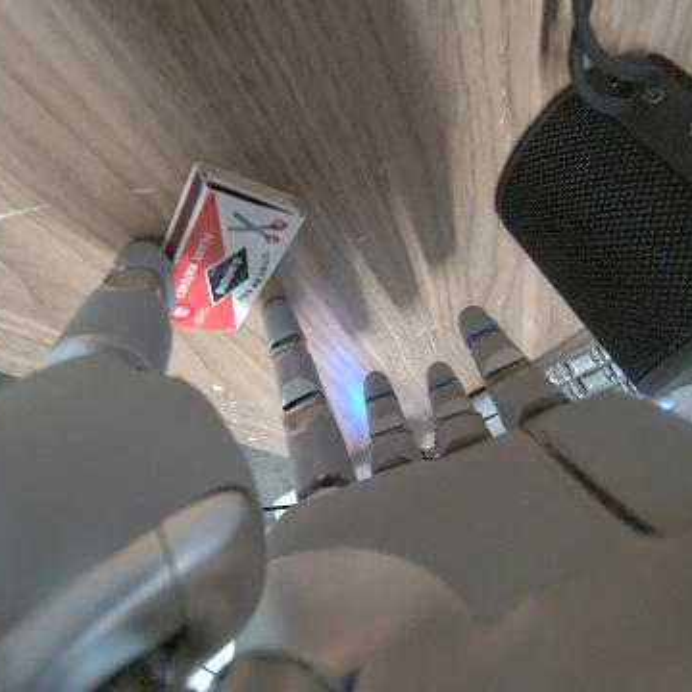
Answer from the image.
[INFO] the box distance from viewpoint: 5.0 inches.
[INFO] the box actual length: 1.8 inches.
